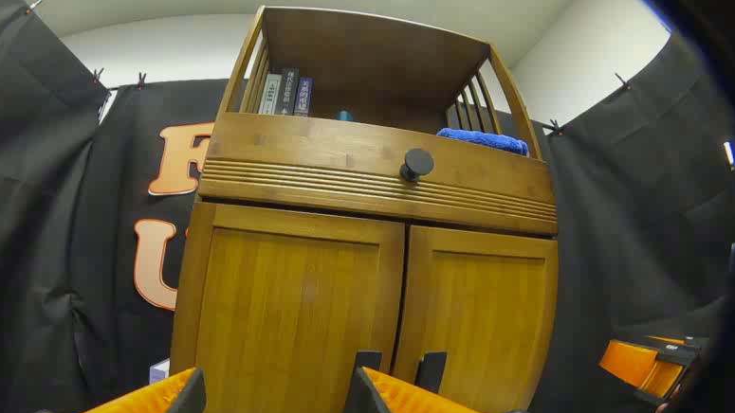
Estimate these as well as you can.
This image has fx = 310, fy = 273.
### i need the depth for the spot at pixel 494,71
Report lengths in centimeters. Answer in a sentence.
The estimated depth of the spot at pixel 494,71 from the camera is 66.9 cm.

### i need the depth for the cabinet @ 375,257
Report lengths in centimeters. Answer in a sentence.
The estimated depth of the cabinet @ 375,257 from the camera is 36.9 cm.

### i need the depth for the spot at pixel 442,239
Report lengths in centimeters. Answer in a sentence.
The estimated depth of the spot at pixel 442,239 from the camera is 39.2 cm.

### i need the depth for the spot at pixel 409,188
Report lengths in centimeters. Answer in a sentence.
The estimated depth of the spot at pixel 409,188 from the camera is 40.8 cm.

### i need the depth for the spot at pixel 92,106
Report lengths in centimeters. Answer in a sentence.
The estimated depth of the spot at pixel 92,106 from the camera is 76.4 cm.

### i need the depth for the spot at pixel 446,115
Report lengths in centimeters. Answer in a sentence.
The estimated depth of the spot at pixel 446,115 from the camera is 96.1 cm.

